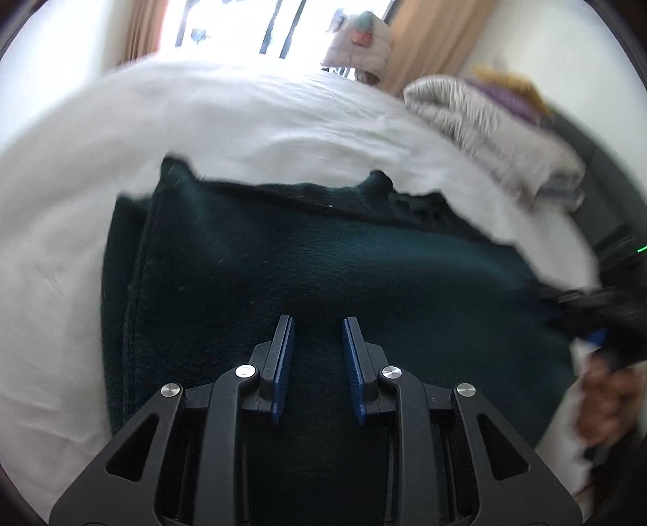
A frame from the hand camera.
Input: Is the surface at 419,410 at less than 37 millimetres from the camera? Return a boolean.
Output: False
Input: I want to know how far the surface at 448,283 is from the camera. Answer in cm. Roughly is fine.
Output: 16 centimetres.
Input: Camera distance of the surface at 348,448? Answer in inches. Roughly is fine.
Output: 3 inches.
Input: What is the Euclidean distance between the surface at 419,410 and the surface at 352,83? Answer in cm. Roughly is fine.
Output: 120 centimetres.
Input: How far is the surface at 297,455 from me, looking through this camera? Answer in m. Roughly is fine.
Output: 0.08 metres.
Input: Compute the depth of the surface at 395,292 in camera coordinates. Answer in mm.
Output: 147 millimetres.
